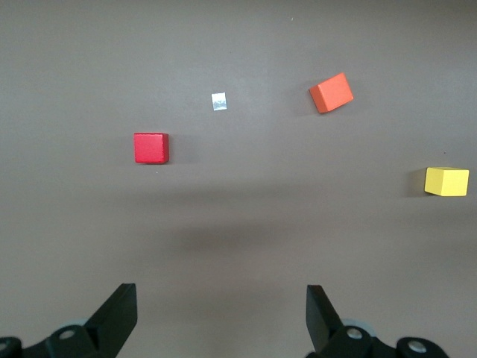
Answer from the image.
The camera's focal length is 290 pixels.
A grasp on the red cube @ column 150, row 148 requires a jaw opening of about 5.8 centimeters.
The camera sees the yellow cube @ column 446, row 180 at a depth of 53.2 centimeters.
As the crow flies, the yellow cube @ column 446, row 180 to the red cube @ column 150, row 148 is 54.0 centimeters.
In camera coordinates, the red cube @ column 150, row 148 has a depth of 49.2 centimeters.
